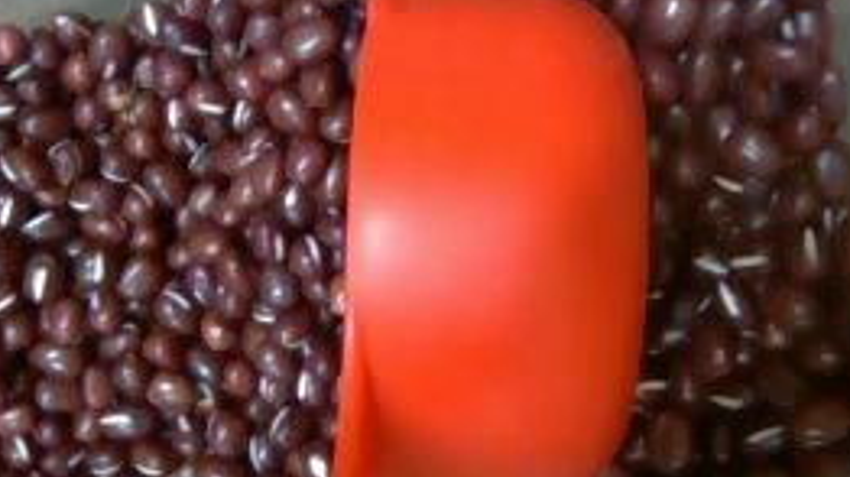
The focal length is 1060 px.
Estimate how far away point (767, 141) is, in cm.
12.4
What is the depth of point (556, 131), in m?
0.101
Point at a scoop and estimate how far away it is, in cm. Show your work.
Location: (497, 157)
Endpoints: (341, 385), (626, 405)
Span in the image = sqrt((626 - 341)^2 + (405 - 385)^2) = 286 px
Physical span: about 2.9 cm
Depth = focal length * physical span / span in the image = 1060 * 2.9 / 286 = 10.7 cm
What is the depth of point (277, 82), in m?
0.139
